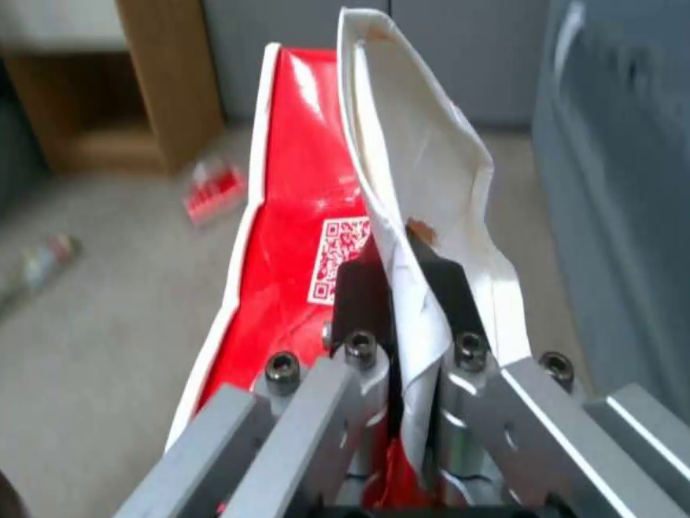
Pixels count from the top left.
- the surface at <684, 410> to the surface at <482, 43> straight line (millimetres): 888
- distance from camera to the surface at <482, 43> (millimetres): 1017
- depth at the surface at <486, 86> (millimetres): 1067
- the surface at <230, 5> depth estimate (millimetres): 1139
